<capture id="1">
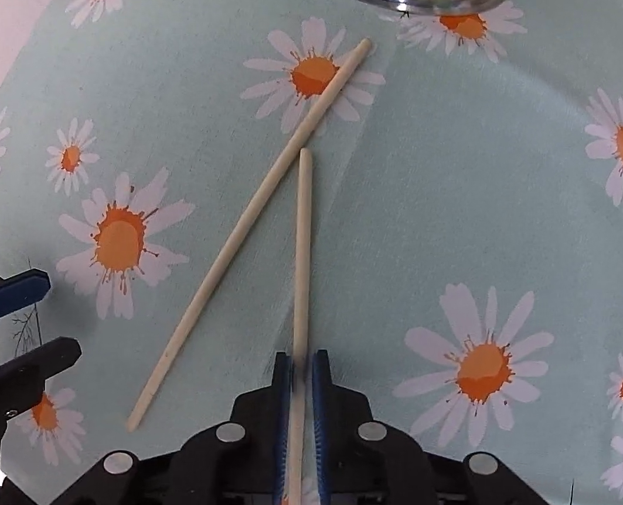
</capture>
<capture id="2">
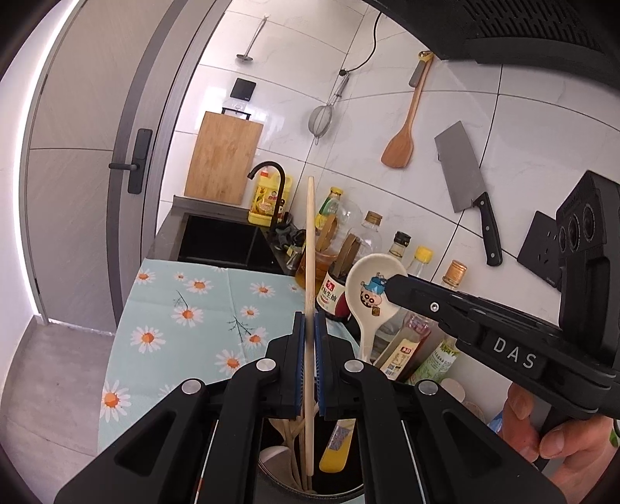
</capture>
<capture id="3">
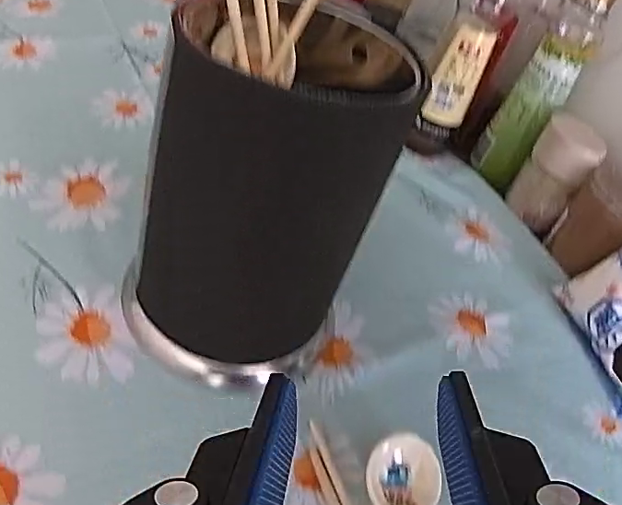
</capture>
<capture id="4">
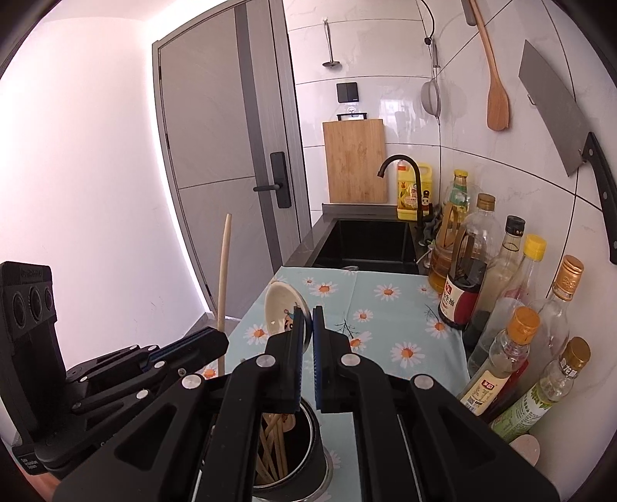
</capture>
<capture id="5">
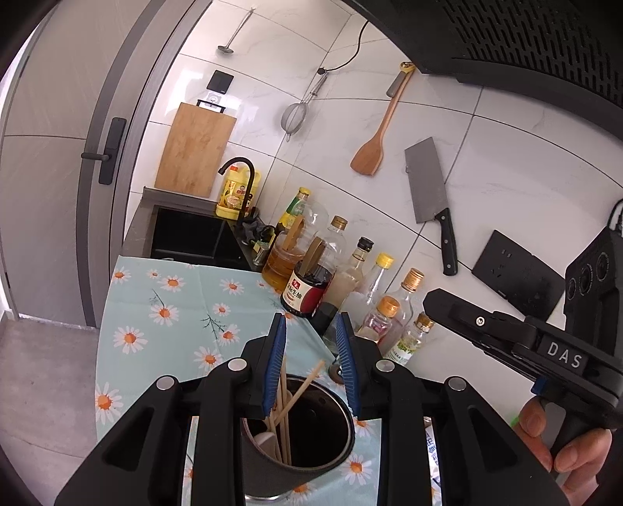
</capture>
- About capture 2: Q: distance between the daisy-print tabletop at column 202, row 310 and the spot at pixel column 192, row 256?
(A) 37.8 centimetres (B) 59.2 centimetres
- B
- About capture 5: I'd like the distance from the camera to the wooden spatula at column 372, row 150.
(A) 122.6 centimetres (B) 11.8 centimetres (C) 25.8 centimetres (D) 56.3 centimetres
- D
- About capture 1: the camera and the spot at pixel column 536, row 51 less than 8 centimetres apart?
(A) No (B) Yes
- A
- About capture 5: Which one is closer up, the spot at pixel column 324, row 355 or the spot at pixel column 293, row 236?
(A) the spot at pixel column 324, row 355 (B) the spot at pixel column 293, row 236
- A
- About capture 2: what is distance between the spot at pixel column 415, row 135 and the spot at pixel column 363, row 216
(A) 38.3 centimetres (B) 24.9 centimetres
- B
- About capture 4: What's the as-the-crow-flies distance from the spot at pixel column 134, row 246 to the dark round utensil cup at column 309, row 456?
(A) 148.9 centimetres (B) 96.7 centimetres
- A
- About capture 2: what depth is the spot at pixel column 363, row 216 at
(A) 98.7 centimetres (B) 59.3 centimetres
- B
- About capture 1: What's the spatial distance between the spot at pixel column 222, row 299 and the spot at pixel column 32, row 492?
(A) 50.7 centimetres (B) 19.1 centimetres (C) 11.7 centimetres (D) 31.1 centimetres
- B
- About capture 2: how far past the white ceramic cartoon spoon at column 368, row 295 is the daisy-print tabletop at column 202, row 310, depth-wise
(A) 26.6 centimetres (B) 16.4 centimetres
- A
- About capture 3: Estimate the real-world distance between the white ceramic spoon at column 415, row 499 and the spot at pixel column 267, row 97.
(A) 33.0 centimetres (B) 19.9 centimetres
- B
